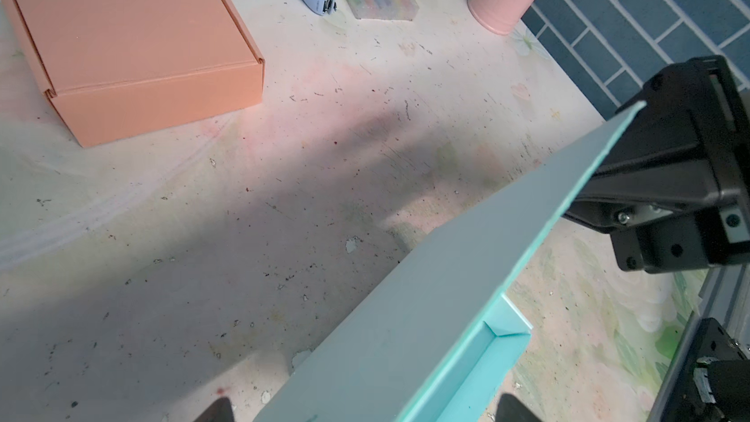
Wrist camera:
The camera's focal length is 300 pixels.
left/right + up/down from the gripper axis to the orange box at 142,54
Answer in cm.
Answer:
The gripper should go 16.4 centimetres left and 10.0 centimetres up.
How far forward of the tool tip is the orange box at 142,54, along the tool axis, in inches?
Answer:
8.0 inches in the pointing direction.
